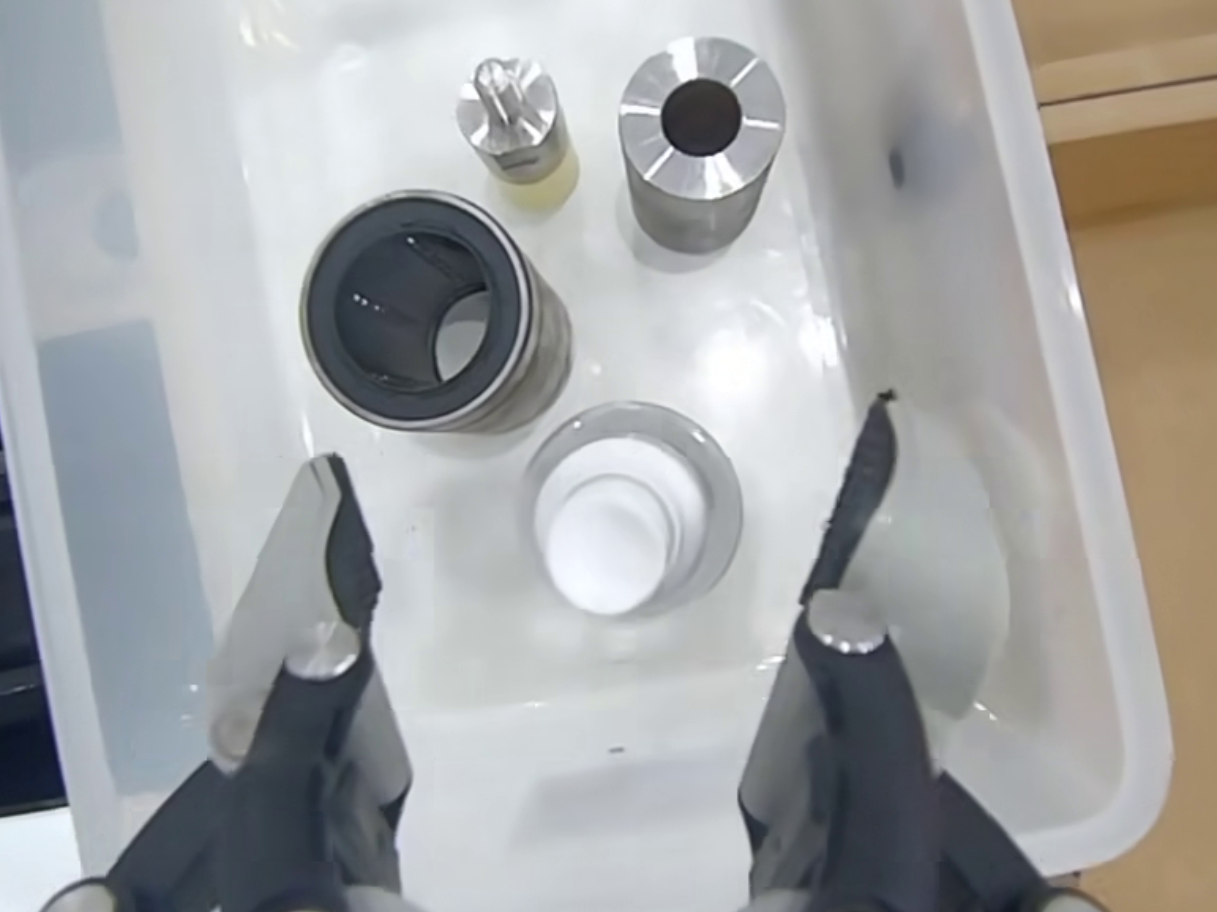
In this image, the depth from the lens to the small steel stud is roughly 17.9 cm.
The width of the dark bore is 1.9 cm.
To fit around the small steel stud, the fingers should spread 2.5 cm.
